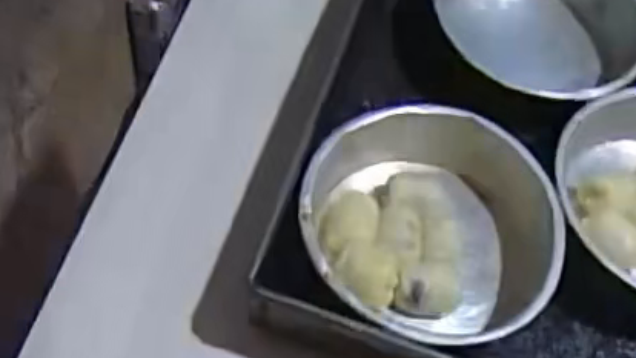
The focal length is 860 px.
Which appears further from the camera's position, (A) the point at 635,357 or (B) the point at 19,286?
(B) the point at 19,286

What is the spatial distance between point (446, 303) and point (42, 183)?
0.815 m

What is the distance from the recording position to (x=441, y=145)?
0.561 m

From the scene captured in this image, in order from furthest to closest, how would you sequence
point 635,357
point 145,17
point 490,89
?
point 145,17, point 490,89, point 635,357

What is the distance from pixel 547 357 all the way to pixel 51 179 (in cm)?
85.2

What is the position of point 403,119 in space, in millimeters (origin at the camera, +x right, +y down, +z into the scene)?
(55, -39, 554)

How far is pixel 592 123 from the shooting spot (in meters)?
0.599

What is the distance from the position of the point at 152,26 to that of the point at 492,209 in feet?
3.506

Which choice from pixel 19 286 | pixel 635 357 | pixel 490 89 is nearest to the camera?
pixel 635 357

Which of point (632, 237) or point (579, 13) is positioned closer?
point (632, 237)

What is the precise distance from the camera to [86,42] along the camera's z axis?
1446mm

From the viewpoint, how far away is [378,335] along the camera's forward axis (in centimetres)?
45.5

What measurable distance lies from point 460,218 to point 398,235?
0.162ft

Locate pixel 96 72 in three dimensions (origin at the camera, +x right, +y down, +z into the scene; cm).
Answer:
(-38.3, -18.3, 146.9)

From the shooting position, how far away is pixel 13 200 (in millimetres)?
1170

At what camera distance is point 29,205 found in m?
1.172

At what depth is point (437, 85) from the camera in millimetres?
596

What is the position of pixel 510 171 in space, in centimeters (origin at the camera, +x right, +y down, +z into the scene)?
(12.5, -0.5, 56.1)

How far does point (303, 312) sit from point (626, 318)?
0.698 ft

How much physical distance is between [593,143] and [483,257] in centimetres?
13.0

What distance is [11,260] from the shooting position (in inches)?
45.17

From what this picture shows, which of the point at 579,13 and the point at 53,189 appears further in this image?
the point at 53,189

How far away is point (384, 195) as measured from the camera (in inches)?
21.46
